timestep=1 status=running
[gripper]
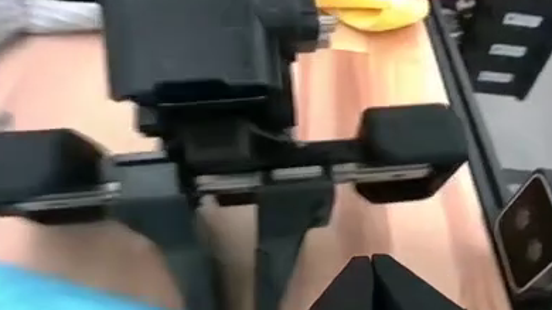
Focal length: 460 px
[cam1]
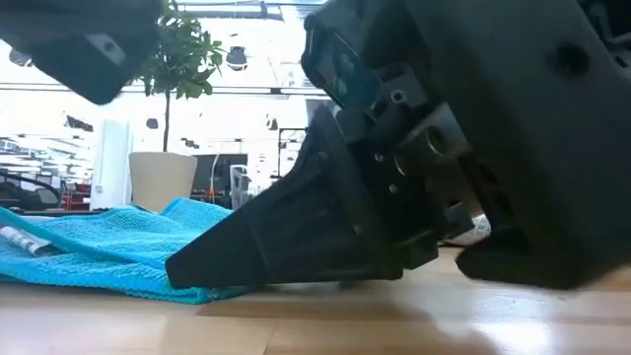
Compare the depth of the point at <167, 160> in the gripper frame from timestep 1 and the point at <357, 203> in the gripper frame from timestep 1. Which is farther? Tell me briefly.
Probably the point at <357, 203> in the gripper frame from timestep 1.
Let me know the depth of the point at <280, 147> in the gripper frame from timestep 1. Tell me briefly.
0.184 m, roughly.
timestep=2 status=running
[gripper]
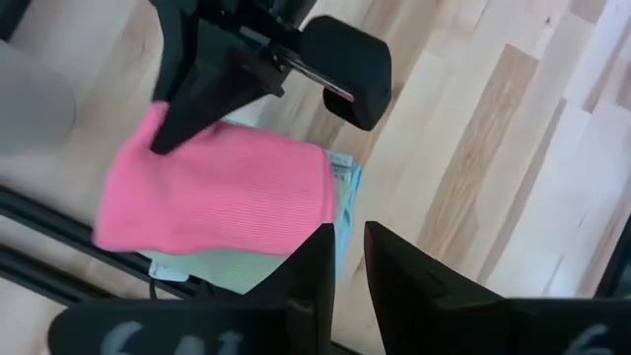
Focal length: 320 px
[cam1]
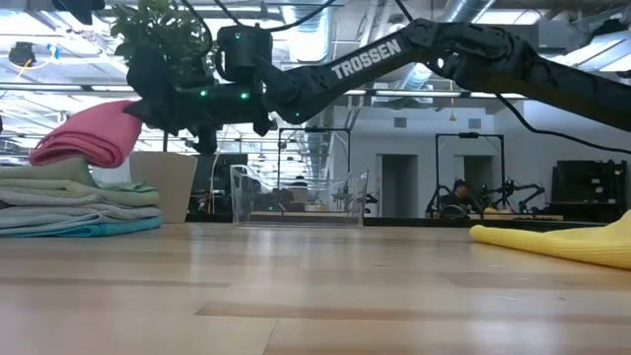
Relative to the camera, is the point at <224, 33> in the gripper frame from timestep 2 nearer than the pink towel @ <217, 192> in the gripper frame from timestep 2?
Yes
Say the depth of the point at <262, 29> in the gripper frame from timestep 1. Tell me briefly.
0.136 m, roughly.
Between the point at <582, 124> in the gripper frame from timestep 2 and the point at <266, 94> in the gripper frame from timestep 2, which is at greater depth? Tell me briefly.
Looks like the point at <582, 124> in the gripper frame from timestep 2.
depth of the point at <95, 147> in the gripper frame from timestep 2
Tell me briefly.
That's 0.341 m.
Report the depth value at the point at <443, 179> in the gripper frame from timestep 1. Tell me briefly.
Close to 0.197 m.
